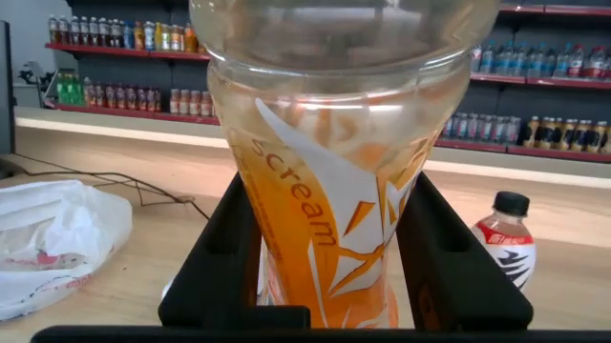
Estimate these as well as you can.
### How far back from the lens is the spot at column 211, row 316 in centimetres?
6.4

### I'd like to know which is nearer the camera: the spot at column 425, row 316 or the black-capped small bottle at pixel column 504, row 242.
spot at column 425, row 316

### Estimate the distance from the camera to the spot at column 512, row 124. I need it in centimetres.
187.6

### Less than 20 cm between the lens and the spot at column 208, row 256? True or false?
True

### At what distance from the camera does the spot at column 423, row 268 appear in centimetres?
8.3

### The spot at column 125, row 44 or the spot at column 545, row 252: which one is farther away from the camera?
spot at column 125, row 44

